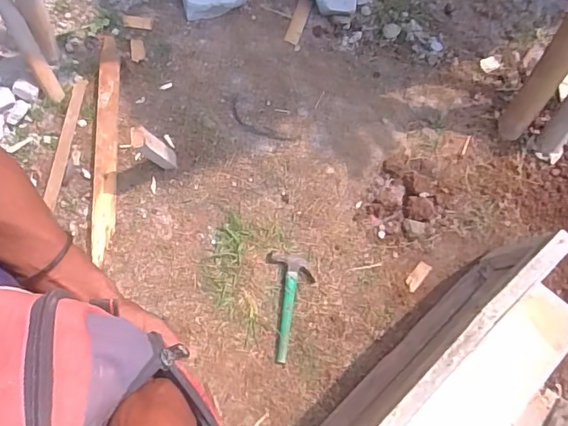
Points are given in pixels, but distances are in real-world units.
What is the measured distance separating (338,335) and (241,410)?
1.098 feet

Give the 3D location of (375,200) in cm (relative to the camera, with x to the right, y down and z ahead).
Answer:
(27.6, -4.5, 158.1)

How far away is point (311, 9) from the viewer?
178.3 cm

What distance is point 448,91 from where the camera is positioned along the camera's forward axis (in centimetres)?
175.4

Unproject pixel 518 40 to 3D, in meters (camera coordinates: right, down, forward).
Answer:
(0.841, -0.637, 1.864)

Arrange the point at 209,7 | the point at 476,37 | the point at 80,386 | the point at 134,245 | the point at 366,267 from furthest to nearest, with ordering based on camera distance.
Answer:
the point at 476,37, the point at 209,7, the point at 366,267, the point at 134,245, the point at 80,386

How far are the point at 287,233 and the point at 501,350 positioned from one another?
65.7cm

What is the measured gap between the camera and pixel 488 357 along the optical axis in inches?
58.06

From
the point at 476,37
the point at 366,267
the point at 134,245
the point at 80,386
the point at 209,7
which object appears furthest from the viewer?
the point at 476,37

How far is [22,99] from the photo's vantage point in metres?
1.387

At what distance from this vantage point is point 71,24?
1.536 meters

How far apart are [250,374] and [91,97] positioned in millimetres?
989

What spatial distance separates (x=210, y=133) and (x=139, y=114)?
0.240 m

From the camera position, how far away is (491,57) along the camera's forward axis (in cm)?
181.8

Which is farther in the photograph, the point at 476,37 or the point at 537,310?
the point at 476,37

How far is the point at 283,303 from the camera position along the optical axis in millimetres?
1413

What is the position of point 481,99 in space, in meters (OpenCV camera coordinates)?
(0.667, -0.399, 1.762)

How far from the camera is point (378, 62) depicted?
175.4 centimetres

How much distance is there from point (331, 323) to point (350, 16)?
1092 mm

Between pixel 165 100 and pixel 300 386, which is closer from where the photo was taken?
pixel 300 386

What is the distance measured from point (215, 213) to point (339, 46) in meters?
0.796

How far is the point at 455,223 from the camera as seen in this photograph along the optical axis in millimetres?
1589

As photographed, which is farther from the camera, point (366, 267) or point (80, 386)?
point (366, 267)
